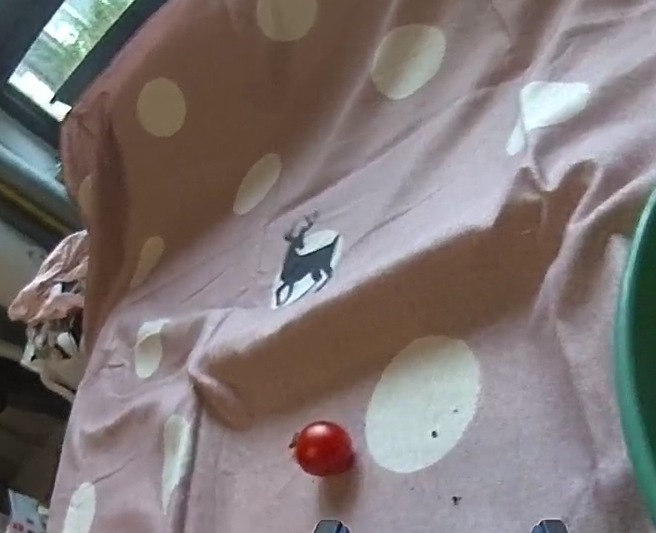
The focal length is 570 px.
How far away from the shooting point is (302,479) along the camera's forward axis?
292 mm

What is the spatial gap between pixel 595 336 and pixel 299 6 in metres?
0.45

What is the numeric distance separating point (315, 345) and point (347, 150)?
0.20 metres

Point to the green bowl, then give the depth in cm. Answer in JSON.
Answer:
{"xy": [636, 273], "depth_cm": 13.3}

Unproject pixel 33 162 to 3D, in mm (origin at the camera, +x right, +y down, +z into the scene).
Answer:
(-728, -286, 1274)

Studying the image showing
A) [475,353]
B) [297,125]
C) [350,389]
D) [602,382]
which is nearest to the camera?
[602,382]

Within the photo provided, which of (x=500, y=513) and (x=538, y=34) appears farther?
(x=538, y=34)

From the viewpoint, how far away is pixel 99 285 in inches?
27.86

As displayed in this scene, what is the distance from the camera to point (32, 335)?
0.77 metres

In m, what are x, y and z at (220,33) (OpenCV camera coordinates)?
(-0.118, -0.244, 0.559)

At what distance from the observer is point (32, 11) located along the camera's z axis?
1.12 metres

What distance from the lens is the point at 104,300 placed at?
0.71m

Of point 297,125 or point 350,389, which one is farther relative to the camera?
point 297,125

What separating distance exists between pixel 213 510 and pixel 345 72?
1.224ft

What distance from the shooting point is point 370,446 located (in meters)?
0.27

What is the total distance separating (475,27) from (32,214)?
1.11 m

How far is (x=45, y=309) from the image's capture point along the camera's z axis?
0.75 m

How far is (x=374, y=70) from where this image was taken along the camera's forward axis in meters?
0.46
